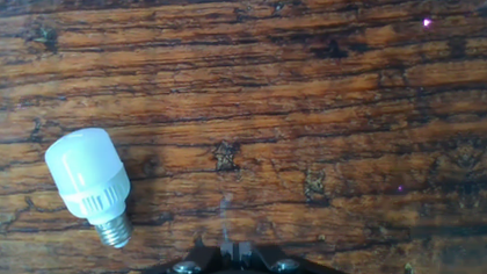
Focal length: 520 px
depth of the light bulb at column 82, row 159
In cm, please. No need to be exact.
38 cm
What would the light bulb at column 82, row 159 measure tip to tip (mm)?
96 mm
